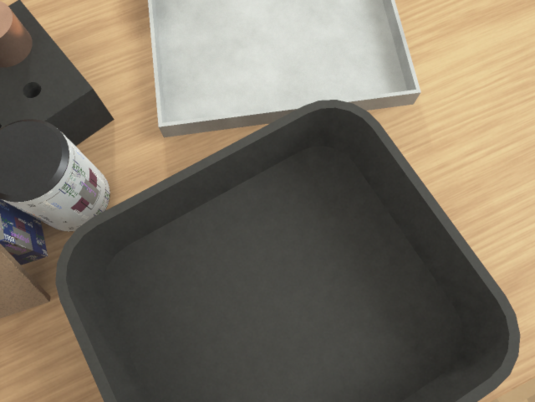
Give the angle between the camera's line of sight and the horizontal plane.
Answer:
73°
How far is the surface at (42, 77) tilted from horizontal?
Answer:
0°
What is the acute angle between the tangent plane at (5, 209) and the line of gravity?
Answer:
0°
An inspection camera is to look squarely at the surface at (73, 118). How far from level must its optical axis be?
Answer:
0°
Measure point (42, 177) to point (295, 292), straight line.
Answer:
0.247 m
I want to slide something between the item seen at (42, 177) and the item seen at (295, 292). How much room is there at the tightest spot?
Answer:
0.034 m
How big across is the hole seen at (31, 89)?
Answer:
0.018 m
